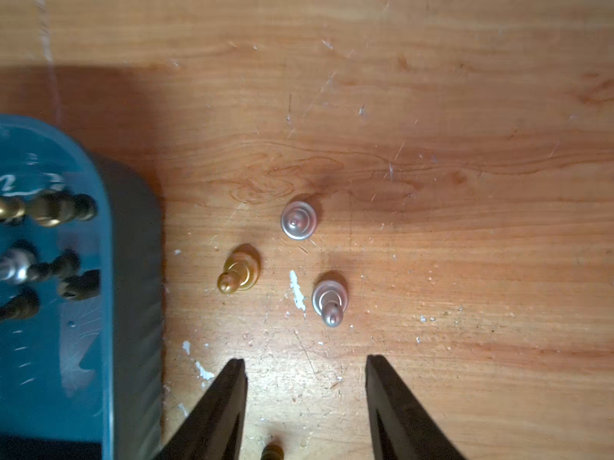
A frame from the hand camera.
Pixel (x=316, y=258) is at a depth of 7.3 inches.
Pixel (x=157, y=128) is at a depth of 7.3 inches.
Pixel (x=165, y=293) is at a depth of 7.5 inches.
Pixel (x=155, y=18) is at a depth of 7.1 inches.
